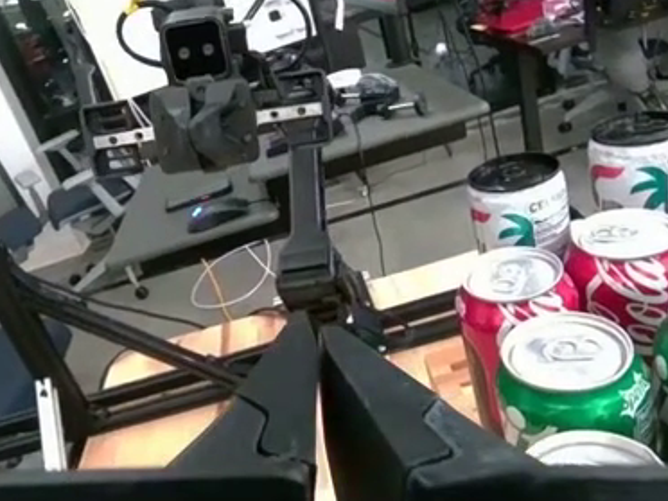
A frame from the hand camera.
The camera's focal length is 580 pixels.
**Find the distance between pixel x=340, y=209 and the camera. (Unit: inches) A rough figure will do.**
Maybe 124 in.

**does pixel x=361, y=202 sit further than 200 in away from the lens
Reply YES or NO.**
NO

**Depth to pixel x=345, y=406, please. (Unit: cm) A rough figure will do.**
It's about 8 cm away.

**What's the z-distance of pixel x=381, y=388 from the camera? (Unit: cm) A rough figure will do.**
Close to 8 cm.

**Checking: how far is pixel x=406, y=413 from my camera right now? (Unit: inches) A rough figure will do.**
It's 3 in away.

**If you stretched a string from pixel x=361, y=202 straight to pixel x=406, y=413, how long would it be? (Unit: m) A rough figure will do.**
Looks like 3.09 m.

